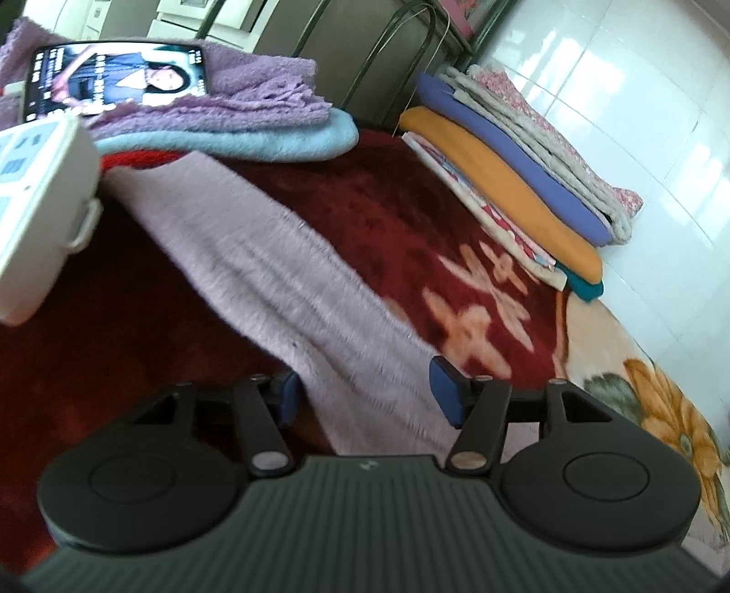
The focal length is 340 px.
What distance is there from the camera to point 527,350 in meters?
0.32

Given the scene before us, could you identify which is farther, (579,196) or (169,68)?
(579,196)

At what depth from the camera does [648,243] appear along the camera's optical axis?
0.62 meters

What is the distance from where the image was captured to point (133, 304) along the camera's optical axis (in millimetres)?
115

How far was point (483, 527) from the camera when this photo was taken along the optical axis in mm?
41

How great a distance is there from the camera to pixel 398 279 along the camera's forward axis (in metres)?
0.27

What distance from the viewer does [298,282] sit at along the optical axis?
0.549 ft

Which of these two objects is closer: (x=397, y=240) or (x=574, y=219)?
(x=397, y=240)

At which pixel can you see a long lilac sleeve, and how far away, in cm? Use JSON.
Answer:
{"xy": [273, 264], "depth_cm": 16.4}

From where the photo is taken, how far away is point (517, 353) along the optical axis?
11.88 inches

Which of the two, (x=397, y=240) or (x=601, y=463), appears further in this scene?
(x=397, y=240)

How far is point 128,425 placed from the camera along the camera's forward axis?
2.39 inches

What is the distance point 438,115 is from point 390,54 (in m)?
0.14

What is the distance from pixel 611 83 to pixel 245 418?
3.008 ft

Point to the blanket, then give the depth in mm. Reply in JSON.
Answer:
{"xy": [388, 206], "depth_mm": 346}

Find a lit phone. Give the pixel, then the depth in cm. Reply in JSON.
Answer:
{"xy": [117, 82], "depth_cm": 17.2}

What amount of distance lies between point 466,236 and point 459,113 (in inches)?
9.65

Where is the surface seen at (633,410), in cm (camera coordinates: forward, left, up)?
(39.8, -42.9, -21.2)

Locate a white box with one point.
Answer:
(40, 197)

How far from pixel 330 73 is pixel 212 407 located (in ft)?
1.67

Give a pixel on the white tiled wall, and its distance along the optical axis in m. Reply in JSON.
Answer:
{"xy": [638, 113], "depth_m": 0.537}

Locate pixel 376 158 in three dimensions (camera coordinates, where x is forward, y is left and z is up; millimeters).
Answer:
(406, -8, 153)
